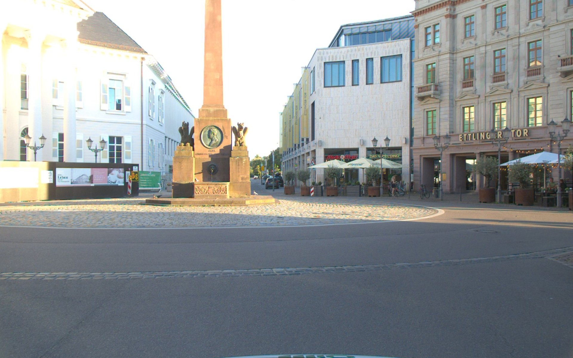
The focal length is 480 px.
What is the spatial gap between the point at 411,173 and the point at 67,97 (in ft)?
103

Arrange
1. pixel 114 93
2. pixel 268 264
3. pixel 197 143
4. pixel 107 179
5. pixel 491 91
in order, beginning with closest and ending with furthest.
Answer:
pixel 268 264 → pixel 197 143 → pixel 107 179 → pixel 491 91 → pixel 114 93

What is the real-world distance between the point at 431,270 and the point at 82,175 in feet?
107

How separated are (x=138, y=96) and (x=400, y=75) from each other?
2587 centimetres

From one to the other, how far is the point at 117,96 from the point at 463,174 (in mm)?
33404

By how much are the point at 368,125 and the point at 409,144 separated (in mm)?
4605

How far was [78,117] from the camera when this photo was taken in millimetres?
44739

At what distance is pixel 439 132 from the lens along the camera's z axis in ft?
141

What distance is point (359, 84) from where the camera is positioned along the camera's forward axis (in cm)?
4855

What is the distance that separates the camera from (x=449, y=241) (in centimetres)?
1123

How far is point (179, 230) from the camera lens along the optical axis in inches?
504

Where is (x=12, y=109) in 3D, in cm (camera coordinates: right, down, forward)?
(-2267, -516, 3922)

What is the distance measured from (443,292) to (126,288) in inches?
168

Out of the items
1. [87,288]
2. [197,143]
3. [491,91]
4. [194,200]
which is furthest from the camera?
[491,91]

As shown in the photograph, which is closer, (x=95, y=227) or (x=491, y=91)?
(x=95, y=227)

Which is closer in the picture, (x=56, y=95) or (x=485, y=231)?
(x=485, y=231)

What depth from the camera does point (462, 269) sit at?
801 cm

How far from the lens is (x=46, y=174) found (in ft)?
108

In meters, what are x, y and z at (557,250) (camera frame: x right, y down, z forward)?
(5.68, 1.51, 10.27)

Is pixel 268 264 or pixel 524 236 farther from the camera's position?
pixel 524 236

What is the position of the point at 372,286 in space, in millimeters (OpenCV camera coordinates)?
(1138, 1476, 6746)

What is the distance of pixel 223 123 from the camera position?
75.7 ft

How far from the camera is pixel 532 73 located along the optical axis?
3652 cm
